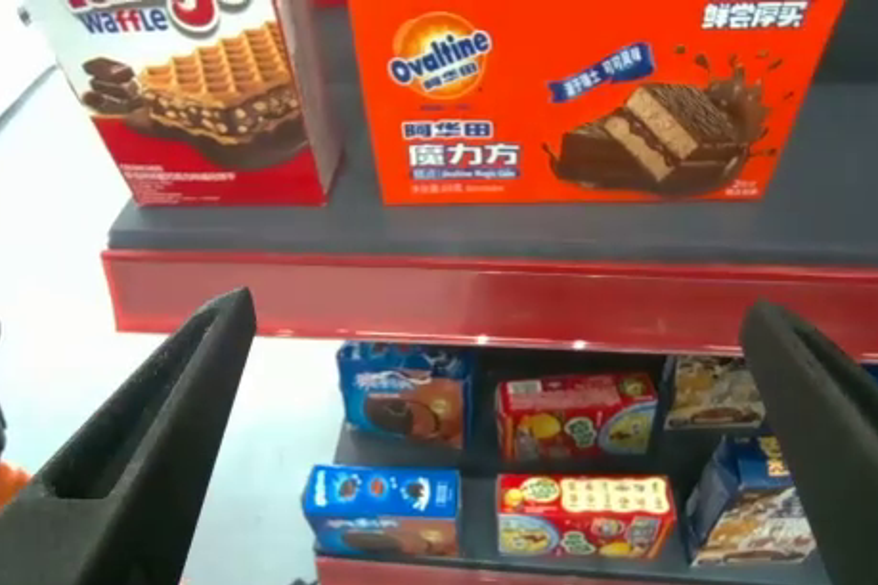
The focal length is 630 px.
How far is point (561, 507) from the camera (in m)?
0.478
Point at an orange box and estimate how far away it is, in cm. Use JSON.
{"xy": [548, 98], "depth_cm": 22.8}
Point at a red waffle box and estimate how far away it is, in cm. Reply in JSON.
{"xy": [194, 77], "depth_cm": 21.9}
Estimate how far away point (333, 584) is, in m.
0.539
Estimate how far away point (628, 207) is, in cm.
25.4
